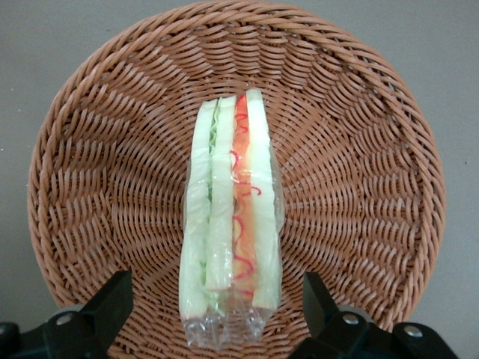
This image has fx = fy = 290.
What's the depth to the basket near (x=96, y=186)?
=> 24.1 centimeters
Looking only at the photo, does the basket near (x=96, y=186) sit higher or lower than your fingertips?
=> Higher
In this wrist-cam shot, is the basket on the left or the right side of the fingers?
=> Left
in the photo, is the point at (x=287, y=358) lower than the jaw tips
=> Yes
